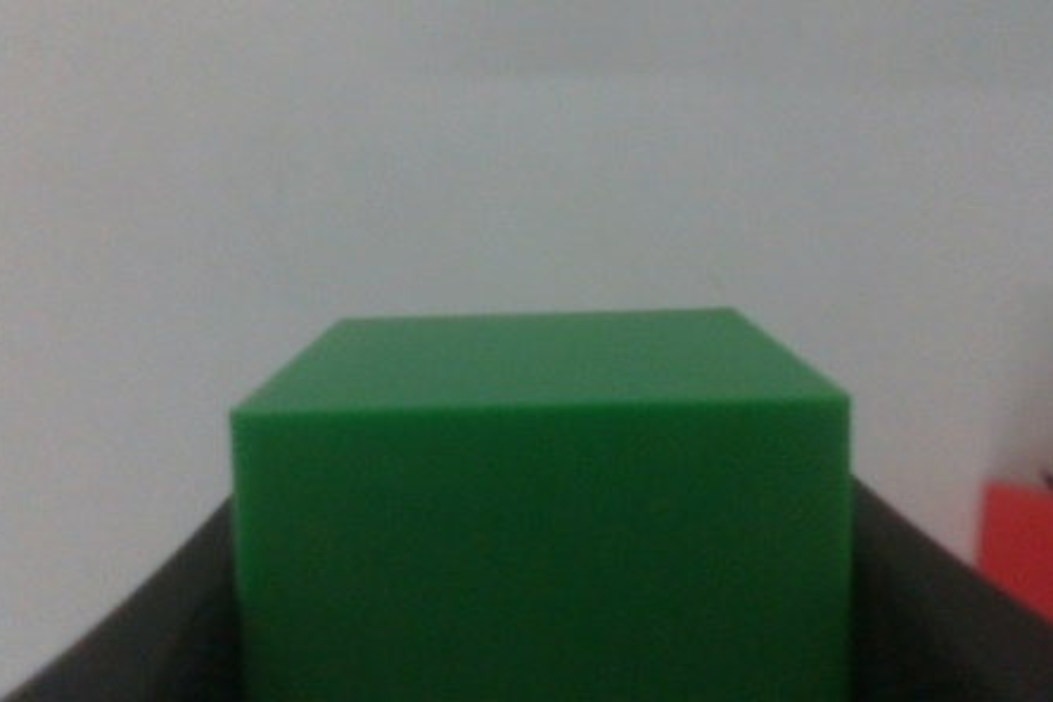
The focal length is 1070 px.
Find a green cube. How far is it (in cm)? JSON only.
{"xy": [541, 499], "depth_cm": 9.0}
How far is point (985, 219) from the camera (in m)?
0.241
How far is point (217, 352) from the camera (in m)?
0.242
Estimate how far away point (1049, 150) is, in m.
0.242
